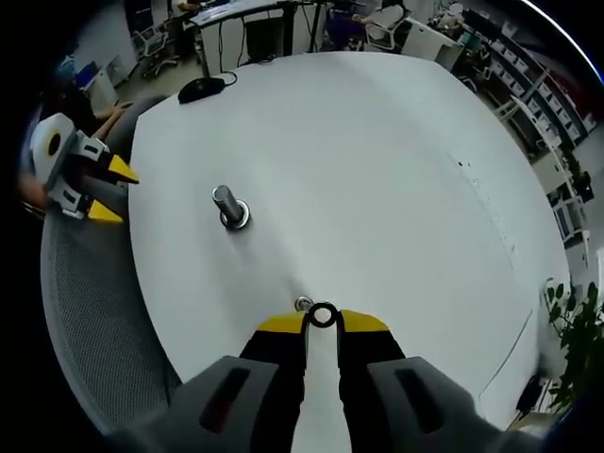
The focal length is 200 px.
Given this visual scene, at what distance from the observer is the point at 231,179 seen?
25.1cm

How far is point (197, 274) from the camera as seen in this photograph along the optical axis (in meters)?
0.205

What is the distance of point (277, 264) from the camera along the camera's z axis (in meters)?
0.220

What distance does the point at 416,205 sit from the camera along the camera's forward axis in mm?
264

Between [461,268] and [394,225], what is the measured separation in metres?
0.136

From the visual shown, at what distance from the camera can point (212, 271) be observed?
0.209m

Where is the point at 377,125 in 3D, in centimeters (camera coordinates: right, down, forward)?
(11.7, -18.0, 31.4)

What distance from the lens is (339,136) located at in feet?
0.964

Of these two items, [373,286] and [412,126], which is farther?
[412,126]

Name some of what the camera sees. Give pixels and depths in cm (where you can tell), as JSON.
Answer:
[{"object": "thin stud", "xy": [303, 304], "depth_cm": 20.5}, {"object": "small metal washer", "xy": [322, 315]}]

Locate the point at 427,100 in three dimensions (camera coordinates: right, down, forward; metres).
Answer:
(0.299, -0.330, 0.384)

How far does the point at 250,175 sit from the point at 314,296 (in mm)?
177

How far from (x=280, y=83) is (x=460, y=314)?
53.5 centimetres

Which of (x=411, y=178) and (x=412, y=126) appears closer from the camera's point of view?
(x=411, y=178)

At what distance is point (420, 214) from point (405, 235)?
0.150 ft

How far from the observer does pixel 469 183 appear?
0.298 m

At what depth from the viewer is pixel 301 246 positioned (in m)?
0.229

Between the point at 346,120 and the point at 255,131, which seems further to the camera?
the point at 346,120
